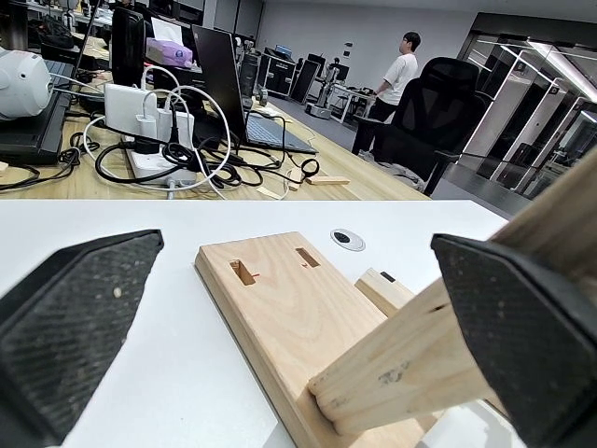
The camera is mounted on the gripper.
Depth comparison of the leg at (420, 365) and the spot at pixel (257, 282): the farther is the spot at pixel (257, 282).
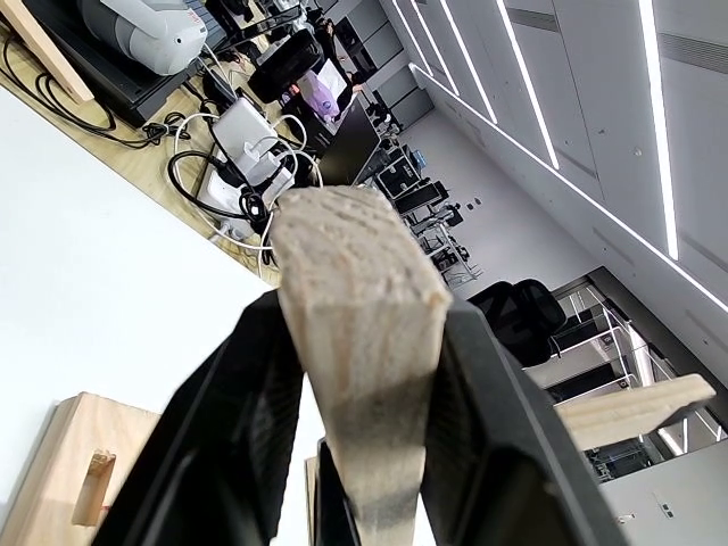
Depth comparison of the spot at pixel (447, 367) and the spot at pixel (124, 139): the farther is the spot at pixel (124, 139).
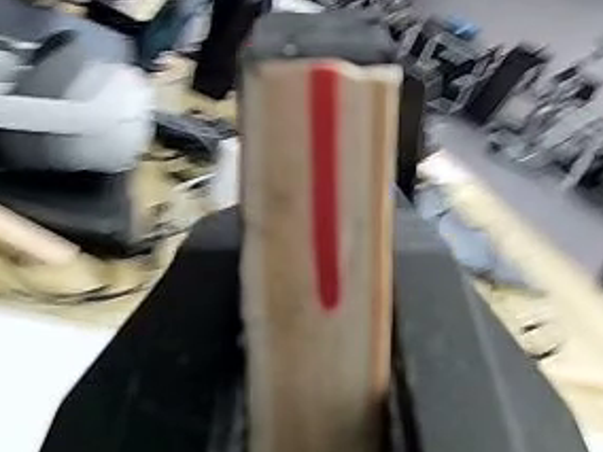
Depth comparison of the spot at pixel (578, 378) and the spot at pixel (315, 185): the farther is the spot at pixel (578, 378).
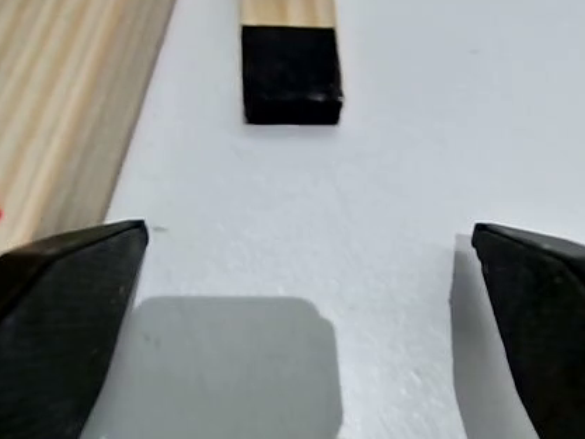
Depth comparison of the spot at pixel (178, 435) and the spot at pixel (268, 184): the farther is the spot at pixel (268, 184).
